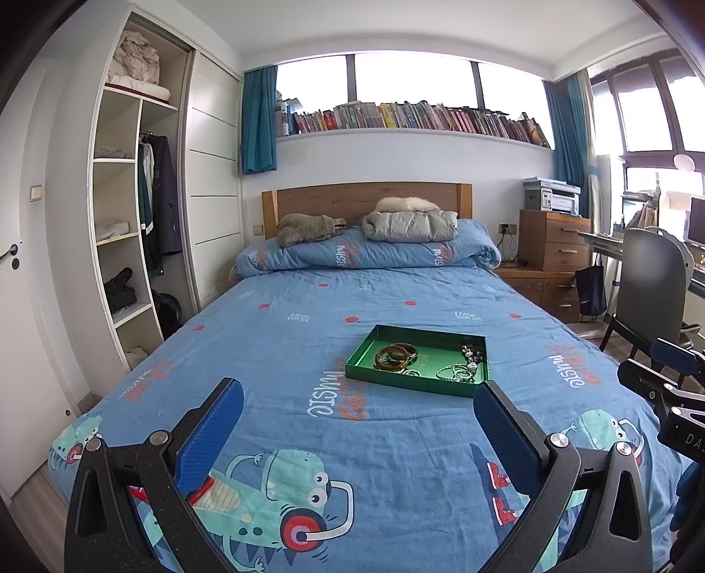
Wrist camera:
Between pixel (384, 428) and pixel (560, 226), how far is it, in cm? Tell me briefly. -> ~188.3 centimeters
What distance separates pixel (331, 389) from the camera, in cm? Tell me briefly. -> That's 53.1 centimeters.
What depth would a depth sensor at the camera report for pixel (384, 428), in cm? Tell me briefly. -> Around 42.5 centimeters.
Depth check: which is nearer the camera, pixel (168, 125) or pixel (283, 426)? Tell me briefly. -> Pixel (283, 426) is the nearer one.
Estimate the camera's range to pixel (560, 226). (Unit: cm) Tell me briefly. -> Looks like 147.6 centimeters.
Pixel (528, 340) or pixel (553, 431), farther from camera? Tell me briefly. -> Looks like pixel (528, 340).
